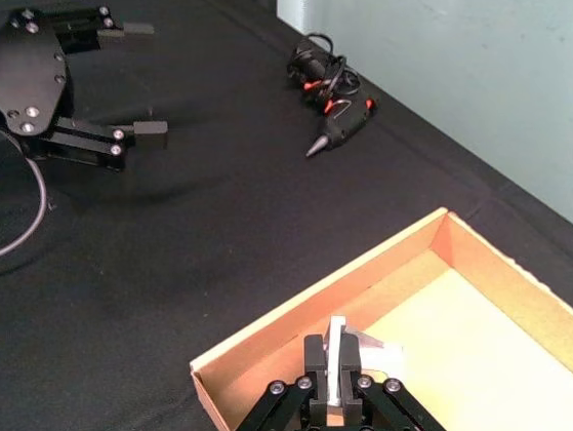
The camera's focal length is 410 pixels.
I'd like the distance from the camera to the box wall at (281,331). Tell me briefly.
In this image, the depth of the box wall at (281,331) is roughly 0.233 metres.
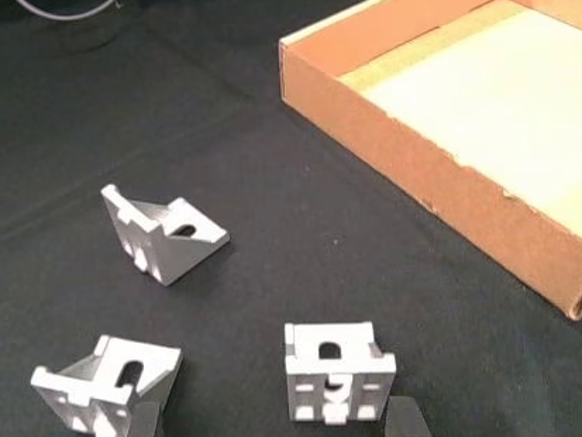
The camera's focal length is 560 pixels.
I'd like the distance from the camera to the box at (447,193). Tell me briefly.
In this image, the depth of the box at (447,193) is roughly 0.263 metres.
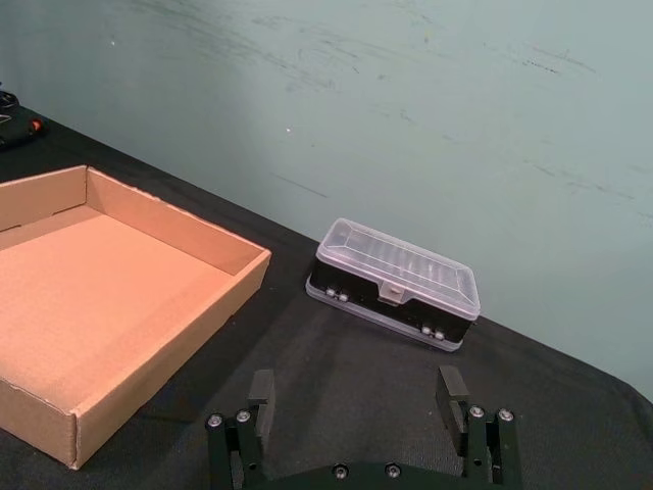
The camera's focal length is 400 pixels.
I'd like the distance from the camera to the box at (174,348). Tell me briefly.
In this image, the depth of the box at (174,348) is roughly 0.241 metres.
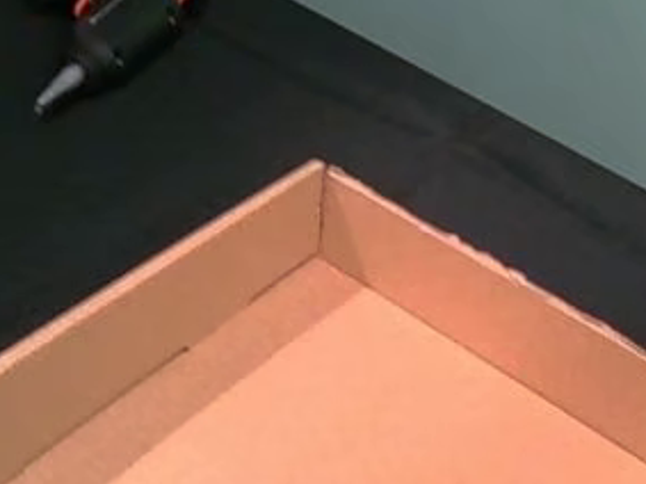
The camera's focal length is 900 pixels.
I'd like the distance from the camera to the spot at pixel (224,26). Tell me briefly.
In this image, the depth of the spot at pixel (224,26) is roughly 0.455 metres.
